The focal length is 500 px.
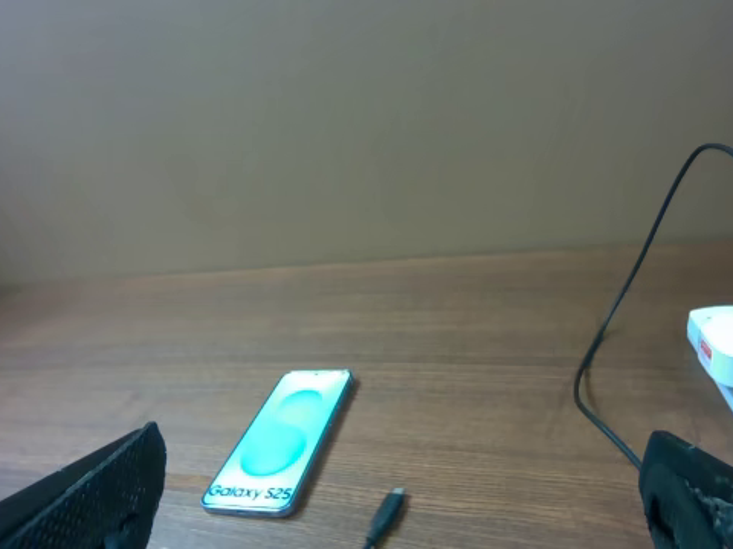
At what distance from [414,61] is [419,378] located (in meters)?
0.357

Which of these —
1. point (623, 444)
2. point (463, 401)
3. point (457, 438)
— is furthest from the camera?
point (463, 401)

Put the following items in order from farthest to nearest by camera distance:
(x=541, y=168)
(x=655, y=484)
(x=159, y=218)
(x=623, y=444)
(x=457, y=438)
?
(x=159, y=218)
(x=541, y=168)
(x=457, y=438)
(x=623, y=444)
(x=655, y=484)

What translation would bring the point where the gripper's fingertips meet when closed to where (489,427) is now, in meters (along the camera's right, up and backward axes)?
(0.083, -0.077, -0.259)

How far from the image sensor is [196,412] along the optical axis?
45.1 centimetres

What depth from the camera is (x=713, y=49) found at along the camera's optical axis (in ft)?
1.513

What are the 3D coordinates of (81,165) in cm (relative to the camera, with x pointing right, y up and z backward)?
(-42.6, 16.4, -77.3)

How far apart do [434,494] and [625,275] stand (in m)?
0.332

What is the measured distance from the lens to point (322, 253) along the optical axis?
0.714 metres

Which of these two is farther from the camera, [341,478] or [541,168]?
[541,168]

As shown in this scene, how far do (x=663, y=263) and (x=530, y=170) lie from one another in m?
0.179

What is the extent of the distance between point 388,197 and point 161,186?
346 mm

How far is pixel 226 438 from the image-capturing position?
16.14 inches

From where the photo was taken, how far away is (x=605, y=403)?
1.146 feet

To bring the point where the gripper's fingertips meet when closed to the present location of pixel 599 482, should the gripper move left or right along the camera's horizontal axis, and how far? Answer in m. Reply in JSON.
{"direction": "right", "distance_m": 0.135}

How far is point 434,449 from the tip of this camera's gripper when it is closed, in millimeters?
272

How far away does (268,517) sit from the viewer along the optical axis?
1.070ft

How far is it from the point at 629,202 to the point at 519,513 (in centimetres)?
40.9

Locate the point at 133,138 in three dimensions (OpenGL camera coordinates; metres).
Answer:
(-0.327, 0.193, -0.722)

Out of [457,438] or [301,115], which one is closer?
[457,438]

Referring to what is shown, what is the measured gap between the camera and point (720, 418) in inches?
12.25

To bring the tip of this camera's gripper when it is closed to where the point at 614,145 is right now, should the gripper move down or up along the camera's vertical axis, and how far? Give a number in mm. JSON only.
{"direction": "up", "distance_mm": 178}

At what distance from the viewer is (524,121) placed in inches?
21.61

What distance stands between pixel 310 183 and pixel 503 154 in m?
0.254

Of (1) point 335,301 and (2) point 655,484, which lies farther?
(1) point 335,301

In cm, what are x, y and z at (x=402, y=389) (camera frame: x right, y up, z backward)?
(3.1, -9.7, -41.7)

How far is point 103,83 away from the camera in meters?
0.694
